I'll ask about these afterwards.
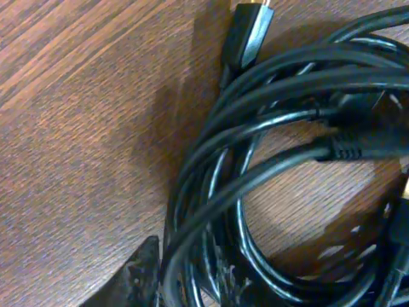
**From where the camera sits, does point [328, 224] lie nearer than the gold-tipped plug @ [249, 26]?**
nope

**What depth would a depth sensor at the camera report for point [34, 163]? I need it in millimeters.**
about 106 mm

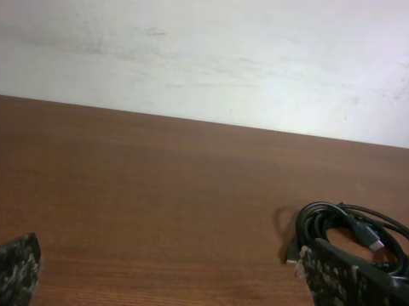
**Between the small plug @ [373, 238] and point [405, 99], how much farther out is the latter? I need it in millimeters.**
about 282 mm

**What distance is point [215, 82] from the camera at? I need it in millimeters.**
about 598 mm

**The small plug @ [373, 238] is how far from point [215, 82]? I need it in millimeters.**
about 395 mm

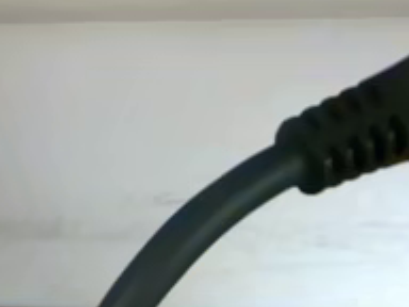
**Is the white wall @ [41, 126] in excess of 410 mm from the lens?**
yep

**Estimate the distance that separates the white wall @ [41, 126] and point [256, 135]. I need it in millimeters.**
about 182 mm

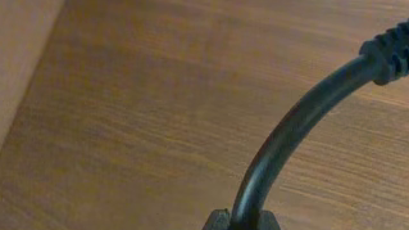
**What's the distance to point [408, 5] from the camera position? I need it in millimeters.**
about 404 mm

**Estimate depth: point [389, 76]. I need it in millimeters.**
about 91 mm

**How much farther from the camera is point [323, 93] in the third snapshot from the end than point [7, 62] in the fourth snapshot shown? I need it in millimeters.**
96 mm

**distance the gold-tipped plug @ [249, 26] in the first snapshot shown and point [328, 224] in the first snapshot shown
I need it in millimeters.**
about 88 mm

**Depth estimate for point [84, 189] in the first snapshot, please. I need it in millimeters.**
about 110 mm

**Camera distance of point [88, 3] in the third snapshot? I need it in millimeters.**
about 515 mm

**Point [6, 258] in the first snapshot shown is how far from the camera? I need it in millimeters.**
about 111 mm

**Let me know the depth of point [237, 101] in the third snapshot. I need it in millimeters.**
about 573 mm

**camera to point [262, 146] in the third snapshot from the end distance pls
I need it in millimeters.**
about 578 mm

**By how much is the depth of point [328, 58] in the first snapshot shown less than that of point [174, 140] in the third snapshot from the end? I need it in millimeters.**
446 mm

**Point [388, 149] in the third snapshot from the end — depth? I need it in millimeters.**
about 688 mm

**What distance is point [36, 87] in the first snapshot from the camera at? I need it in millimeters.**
about 102 mm

